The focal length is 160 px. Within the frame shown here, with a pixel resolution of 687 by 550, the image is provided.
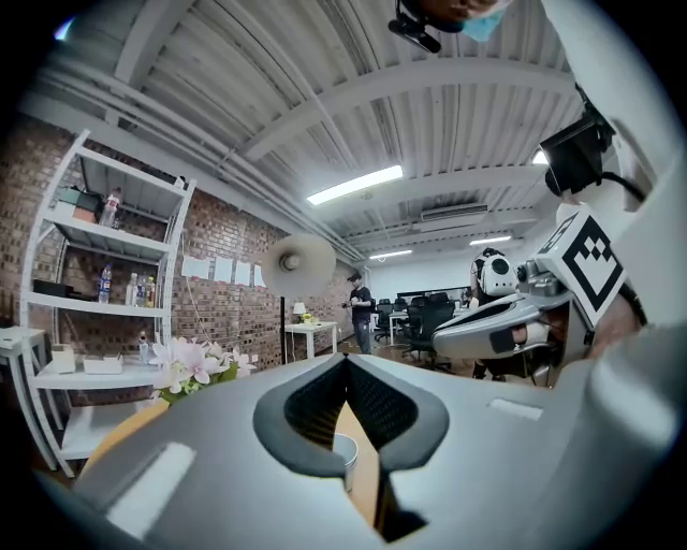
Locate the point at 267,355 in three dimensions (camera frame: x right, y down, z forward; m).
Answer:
(-1.035, 1.132, 2.020)

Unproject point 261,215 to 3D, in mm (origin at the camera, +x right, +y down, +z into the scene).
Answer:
(-1209, -895, 2215)

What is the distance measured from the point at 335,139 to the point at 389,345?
13.388 ft

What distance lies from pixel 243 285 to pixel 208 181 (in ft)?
4.489

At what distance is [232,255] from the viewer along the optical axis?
1755mm

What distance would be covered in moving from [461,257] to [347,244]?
347.2 centimetres

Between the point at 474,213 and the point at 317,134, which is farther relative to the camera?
the point at 474,213

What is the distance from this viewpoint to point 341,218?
3397 millimetres

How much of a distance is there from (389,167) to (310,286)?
163.3cm

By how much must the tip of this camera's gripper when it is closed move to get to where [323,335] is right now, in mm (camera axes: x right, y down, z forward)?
(-401, 1290, 3295)

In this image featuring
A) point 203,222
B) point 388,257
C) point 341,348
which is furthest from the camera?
point 388,257

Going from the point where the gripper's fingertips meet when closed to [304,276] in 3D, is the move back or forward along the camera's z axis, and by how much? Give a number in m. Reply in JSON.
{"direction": "forward", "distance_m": 0.251}

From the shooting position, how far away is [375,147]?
68.04 inches

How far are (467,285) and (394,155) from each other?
4.216 metres

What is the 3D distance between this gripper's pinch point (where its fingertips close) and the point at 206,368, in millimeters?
259

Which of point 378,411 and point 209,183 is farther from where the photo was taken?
point 209,183

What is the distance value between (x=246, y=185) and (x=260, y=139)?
610 mm

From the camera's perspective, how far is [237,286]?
1781mm

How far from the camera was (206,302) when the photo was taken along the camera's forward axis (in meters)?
1.403

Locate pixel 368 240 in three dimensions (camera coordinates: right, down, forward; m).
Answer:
(0.689, -0.877, 4.017)

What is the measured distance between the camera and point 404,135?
1.528 metres

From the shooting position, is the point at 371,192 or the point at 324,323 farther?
the point at 324,323

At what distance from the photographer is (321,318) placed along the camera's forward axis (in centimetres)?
342.9

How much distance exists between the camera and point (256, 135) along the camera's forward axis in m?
1.370

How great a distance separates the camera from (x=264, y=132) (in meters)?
1.293

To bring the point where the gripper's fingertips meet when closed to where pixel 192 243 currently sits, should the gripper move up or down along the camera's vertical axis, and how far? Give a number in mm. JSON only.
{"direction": "up", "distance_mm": 379}

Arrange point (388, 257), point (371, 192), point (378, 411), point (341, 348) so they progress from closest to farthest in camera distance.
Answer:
point (378, 411) < point (371, 192) < point (341, 348) < point (388, 257)
